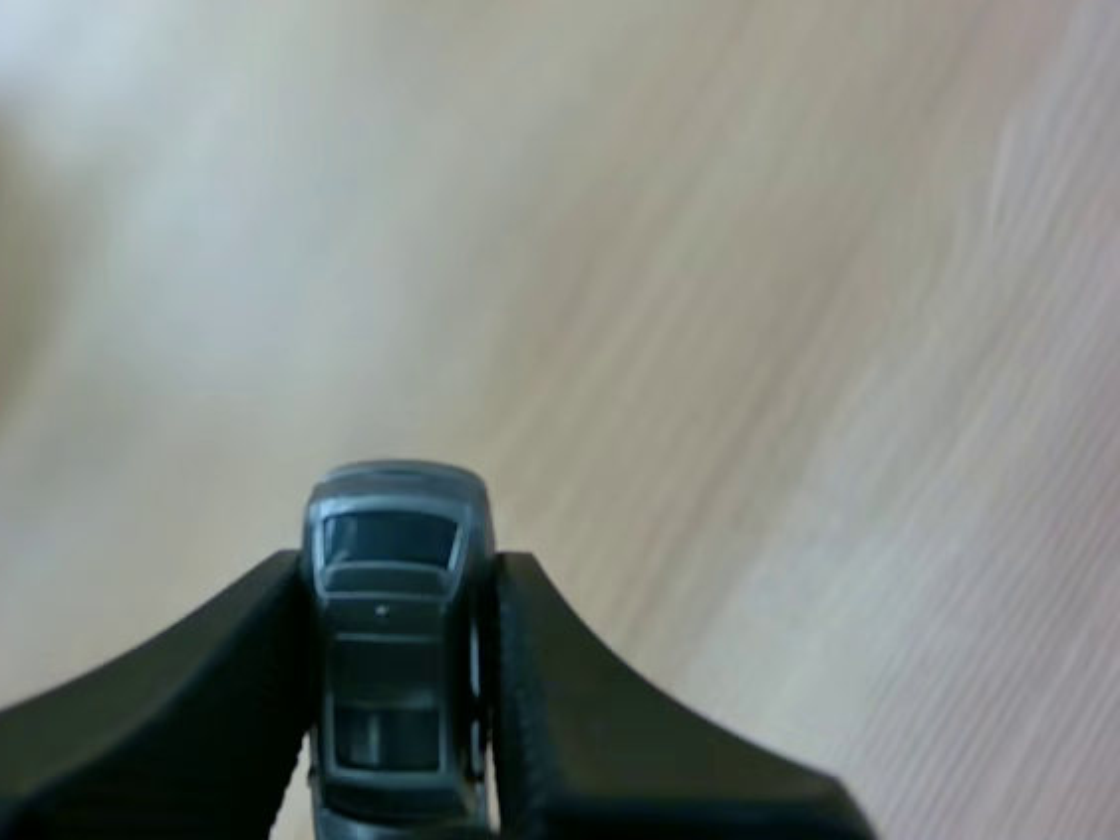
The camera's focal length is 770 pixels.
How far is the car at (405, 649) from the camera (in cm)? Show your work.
True span ≈ 2.2 cm
Opposite edges: (318, 649), (481, 649)
Span in the image = 481 - 318 = 163 px
Depth = focal length * true span / span in the image = 770 * 2.2 / 163 = 10.4 cm
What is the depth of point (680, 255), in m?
0.23
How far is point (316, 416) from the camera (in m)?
0.23
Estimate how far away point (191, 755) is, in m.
0.07
